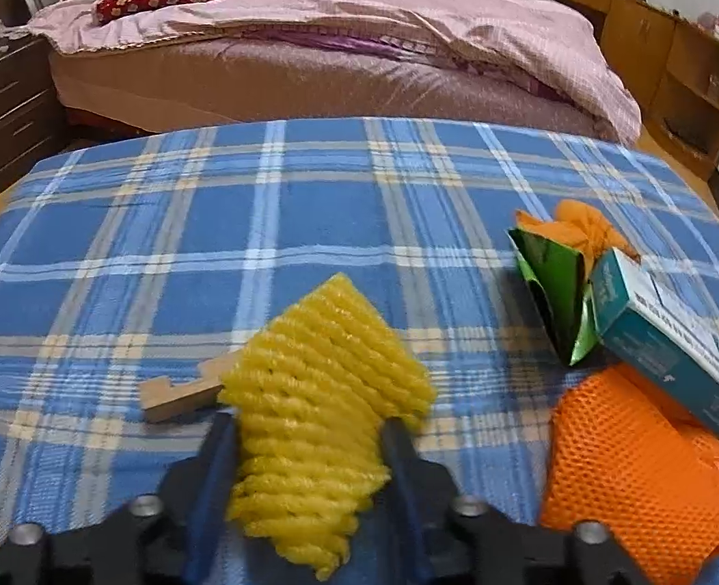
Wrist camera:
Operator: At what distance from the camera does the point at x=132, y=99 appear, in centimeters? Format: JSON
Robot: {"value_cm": 105.7}
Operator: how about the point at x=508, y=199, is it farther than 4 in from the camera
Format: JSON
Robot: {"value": true}
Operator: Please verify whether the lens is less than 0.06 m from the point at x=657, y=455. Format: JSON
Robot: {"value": false}
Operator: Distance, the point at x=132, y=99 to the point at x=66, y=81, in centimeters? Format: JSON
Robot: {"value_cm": 40.5}
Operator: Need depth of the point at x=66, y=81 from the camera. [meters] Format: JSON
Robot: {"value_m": 1.108}
